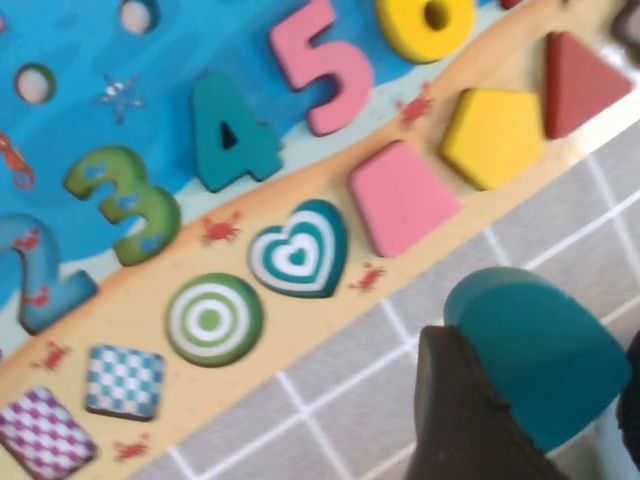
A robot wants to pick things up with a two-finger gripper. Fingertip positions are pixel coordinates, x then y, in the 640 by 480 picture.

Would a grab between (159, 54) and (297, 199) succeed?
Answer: Yes

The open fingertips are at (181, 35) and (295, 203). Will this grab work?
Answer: Yes

